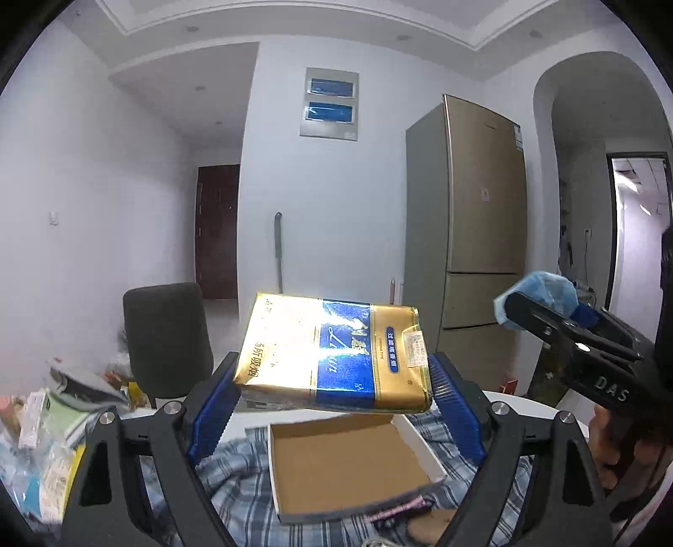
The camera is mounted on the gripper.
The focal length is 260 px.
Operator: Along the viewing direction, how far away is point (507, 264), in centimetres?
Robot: around 106 centimetres
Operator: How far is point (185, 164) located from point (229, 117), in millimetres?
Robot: around 1089 millimetres
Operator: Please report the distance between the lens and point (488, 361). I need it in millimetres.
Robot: around 1159 millimetres
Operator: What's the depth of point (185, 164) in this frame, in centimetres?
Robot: around 294 centimetres
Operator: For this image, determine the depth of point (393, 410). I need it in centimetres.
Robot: around 10 centimetres
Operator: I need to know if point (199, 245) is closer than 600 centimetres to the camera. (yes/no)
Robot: yes
